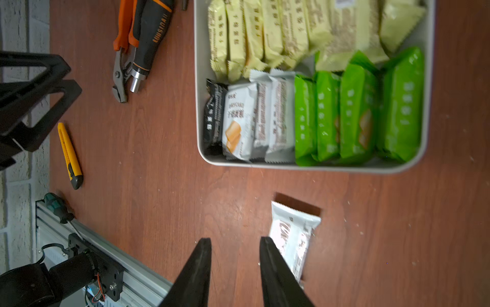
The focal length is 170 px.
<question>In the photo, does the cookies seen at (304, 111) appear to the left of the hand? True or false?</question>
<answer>False</answer>
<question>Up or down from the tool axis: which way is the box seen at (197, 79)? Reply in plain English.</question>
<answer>In the tool frame, the vertical direction toward the box seen at (197, 79) is up.</answer>
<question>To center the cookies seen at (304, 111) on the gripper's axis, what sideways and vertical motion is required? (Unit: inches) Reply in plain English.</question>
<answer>The in-plane displacement from the gripper axis to the cookies seen at (304, 111) amounts to 2.3 inches right and 2.0 inches up.</answer>
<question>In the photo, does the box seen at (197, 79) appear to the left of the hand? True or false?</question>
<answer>True</answer>
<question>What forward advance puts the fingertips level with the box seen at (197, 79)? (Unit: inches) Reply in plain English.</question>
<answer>For the fingertips to be even with the box seen at (197, 79), the arm must advance 5.6 inches.</answer>
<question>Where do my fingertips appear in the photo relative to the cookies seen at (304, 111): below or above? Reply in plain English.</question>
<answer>In the photo, the fingertips are below the cookies seen at (304, 111).</answer>
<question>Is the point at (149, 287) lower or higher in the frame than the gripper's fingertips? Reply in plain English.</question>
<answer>The point at (149, 287) is lower in the frame.</answer>
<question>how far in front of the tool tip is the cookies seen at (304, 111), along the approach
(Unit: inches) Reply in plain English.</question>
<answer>The forward offset of the cookies seen at (304, 111) from the gripper's fingertips along the tool axis is 3.5 inches.</answer>
